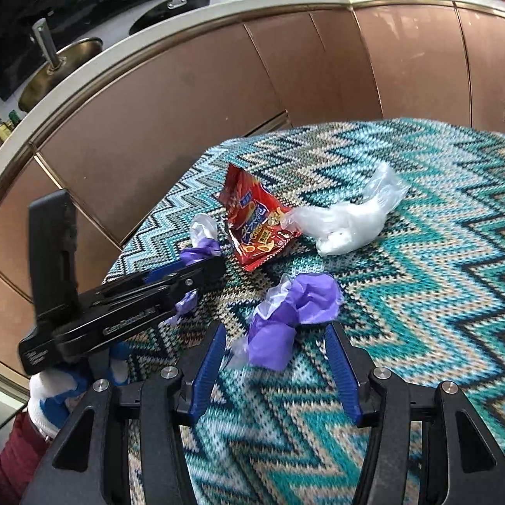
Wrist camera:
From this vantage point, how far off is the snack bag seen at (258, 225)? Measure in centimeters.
18.7 cm
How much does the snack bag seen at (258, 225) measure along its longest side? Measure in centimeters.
6.9 cm
